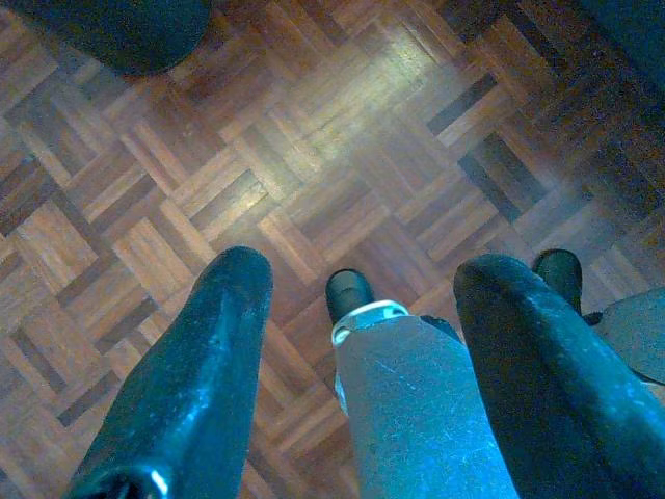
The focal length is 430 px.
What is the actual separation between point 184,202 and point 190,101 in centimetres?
15.8

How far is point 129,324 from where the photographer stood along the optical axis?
2.163 feet

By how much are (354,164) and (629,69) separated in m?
0.436

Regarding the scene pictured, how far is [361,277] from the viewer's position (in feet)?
2.064

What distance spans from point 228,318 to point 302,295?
1.925 ft

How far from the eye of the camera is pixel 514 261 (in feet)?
0.296

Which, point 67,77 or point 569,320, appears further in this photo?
point 67,77

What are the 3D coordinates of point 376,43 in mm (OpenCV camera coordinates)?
(69, -317, 646)

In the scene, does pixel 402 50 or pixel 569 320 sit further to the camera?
pixel 402 50

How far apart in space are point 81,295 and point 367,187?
0.481 meters

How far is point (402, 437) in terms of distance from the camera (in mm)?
127

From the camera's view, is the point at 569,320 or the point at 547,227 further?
the point at 547,227

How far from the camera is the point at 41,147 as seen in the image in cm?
66.6

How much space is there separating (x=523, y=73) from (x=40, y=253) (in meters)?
0.806

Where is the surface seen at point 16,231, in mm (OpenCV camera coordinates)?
(-502, -27, 666)

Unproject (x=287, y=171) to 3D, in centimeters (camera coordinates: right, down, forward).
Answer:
(-6.9, -11.9, 65.1)

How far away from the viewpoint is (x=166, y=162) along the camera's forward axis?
25.98 inches

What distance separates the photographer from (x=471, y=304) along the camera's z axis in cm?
9.5

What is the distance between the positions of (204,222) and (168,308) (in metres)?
0.144

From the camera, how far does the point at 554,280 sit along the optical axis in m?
0.612

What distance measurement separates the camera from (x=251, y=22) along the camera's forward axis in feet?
2.137
